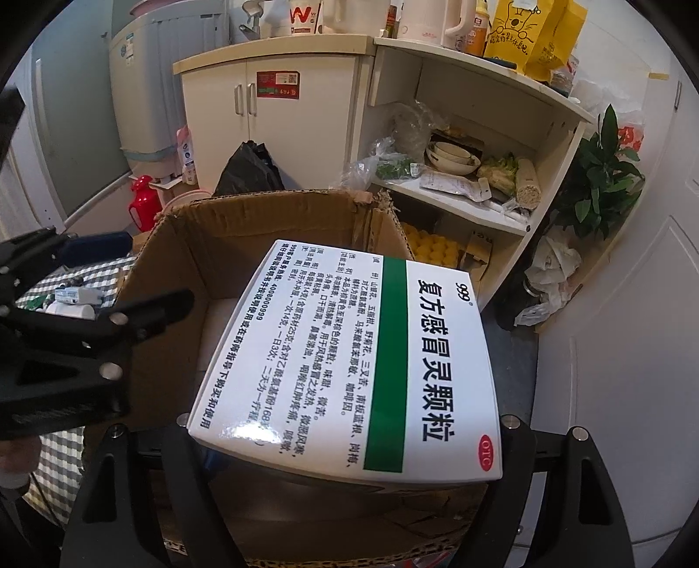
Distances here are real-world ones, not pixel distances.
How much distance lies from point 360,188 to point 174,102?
0.854 meters

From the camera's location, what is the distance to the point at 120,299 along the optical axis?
0.484ft

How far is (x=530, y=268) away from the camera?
748 mm

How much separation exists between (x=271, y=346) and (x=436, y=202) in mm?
633

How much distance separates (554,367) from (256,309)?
975 mm

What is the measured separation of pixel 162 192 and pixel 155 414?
1084mm

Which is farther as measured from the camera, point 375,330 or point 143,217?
point 143,217

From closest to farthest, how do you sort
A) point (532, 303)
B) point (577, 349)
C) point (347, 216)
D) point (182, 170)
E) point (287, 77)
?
point (347, 216)
point (287, 77)
point (577, 349)
point (532, 303)
point (182, 170)

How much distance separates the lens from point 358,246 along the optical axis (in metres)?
0.287

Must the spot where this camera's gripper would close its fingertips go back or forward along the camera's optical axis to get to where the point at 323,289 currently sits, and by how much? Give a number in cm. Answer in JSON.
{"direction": "back", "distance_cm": 4.7}

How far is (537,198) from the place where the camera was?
20.47 inches

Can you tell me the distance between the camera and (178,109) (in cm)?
70.1

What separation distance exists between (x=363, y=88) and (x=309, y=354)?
616 millimetres

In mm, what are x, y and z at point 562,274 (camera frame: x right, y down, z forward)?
(673, -61, 658)

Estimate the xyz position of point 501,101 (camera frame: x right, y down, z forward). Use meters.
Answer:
(0.485, -0.614, 0.597)

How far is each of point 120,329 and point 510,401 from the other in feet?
3.244

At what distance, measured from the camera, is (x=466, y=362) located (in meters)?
0.072

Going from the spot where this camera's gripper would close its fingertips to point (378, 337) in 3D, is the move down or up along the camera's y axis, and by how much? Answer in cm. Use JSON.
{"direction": "up", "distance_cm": 2.5}

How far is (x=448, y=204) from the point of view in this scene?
0.595m

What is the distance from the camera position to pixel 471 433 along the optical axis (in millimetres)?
58

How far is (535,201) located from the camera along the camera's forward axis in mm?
527

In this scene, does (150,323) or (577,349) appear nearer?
(150,323)

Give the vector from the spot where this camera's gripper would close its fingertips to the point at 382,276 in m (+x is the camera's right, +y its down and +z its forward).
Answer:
(0.010, -0.042, -0.040)

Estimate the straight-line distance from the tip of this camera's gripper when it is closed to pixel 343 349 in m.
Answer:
0.064

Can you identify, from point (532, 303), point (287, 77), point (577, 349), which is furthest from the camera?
point (532, 303)

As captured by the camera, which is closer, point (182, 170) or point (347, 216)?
point (347, 216)

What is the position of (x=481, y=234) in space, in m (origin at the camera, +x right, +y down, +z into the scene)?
(0.519, -0.231, 0.955)
